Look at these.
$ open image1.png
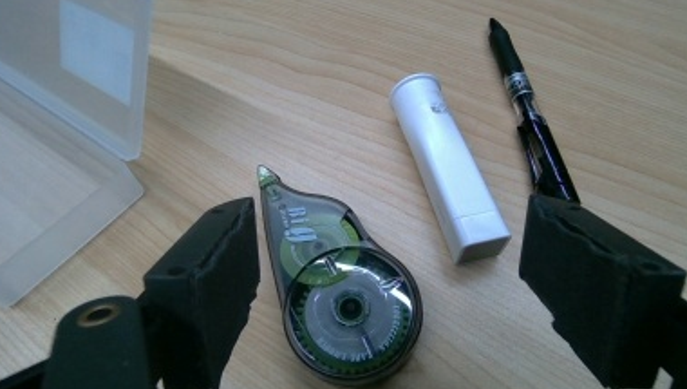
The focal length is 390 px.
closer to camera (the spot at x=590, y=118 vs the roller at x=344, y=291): roller at x=344, y=291
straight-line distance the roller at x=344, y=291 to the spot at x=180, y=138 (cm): 12.6
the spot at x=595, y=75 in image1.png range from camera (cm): 21.5
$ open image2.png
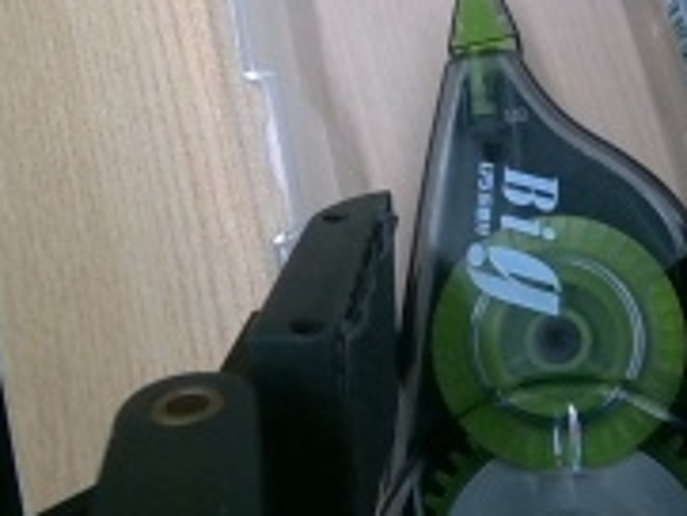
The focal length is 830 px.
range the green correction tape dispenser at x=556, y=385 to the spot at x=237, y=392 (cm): 3.4
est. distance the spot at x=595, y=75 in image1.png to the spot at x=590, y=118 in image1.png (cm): 3.7
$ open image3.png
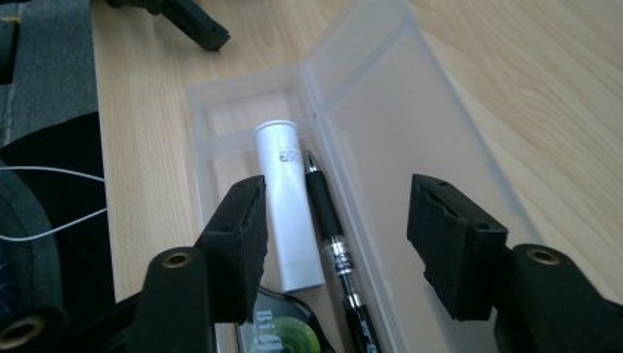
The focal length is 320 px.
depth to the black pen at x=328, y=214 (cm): 16.7
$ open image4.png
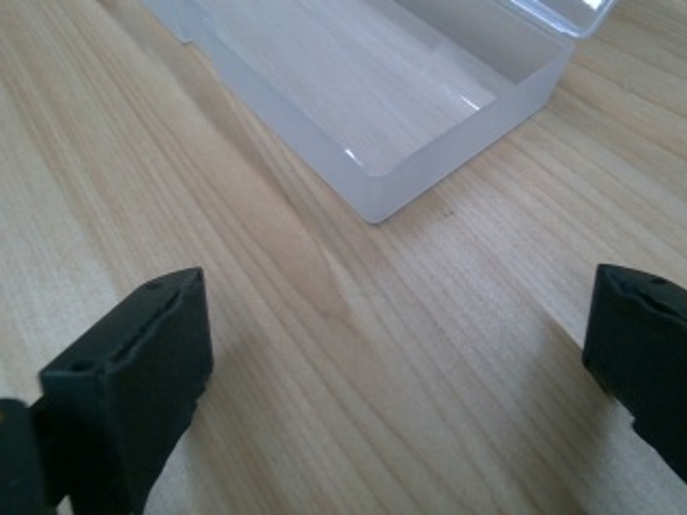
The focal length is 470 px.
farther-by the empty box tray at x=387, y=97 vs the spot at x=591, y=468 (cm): 5.0
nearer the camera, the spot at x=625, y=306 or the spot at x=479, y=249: spot at x=625, y=306
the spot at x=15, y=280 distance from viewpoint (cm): 11.1
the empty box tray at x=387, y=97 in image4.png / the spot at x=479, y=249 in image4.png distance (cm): 5.6
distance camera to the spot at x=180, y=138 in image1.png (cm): 20.7
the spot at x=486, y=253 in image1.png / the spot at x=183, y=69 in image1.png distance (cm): 20.2
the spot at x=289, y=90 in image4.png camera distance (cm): 14.0
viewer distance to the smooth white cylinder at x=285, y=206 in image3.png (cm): 16.0
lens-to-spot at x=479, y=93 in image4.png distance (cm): 13.8
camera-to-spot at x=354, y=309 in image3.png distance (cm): 14.8
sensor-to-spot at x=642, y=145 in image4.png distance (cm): 12.7
